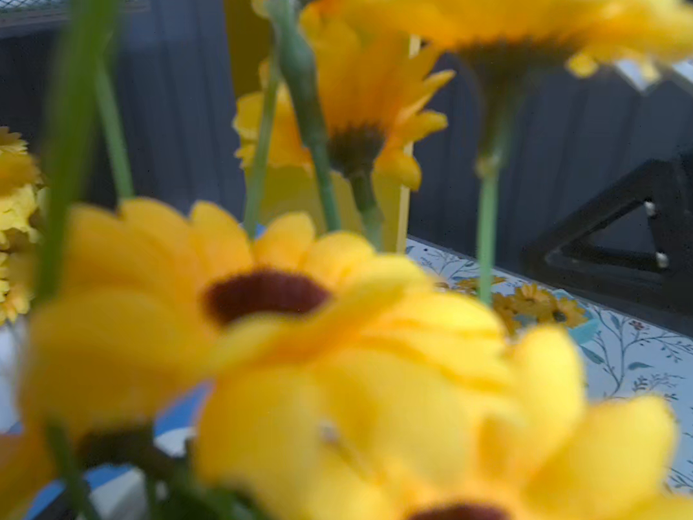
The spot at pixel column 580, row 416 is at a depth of 0.072 m.
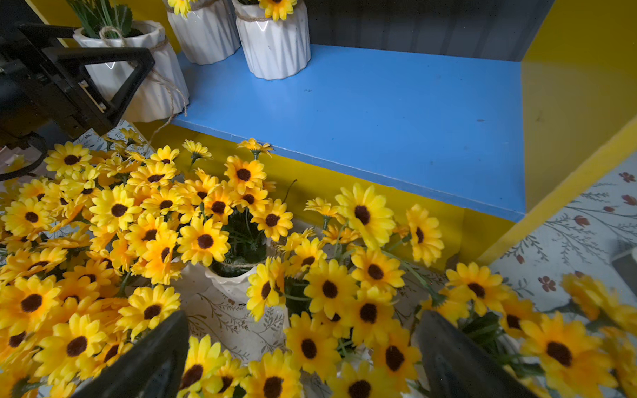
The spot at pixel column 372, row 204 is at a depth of 0.153 m.
